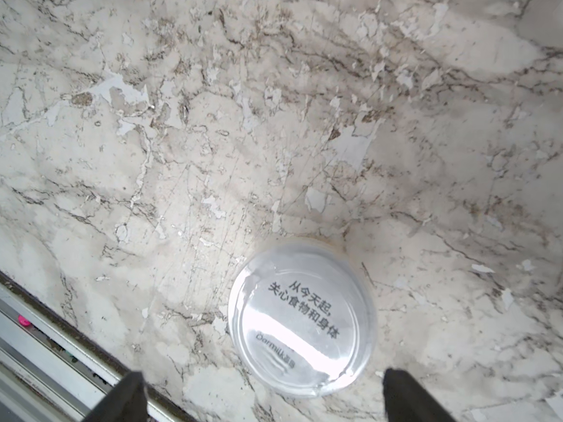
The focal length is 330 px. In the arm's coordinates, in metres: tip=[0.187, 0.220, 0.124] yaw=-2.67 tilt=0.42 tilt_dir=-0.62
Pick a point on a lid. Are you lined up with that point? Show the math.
Lid: at (302, 310)
Where the gripper would land: (286, 308)
Offset right in the image ≈ 0.007 m
Offset up in the image ≈ 0.000 m
Image right, in the arm's axes = (cos(yaw), sin(yaw)) = (cos(-2.67), sin(-2.67)) = (-0.891, -0.454)
Image up, in the arm's axes = (-sin(yaw), cos(yaw)) = (0.454, -0.891)
Move = offset right × image right + offset up × image up = 0.007 × (-0.891, -0.454) + 0.000 × (0.454, -0.891) = (-0.006, -0.003) m
New position = tip + move = (0.187, 0.220) + (-0.006, -0.003) = (0.181, 0.217) m
Length of the move = √((-0.006)² + (-0.003)²) = 0.007 m
Lined up (within 0.02 m)? 0.007 < 0.02, so yes
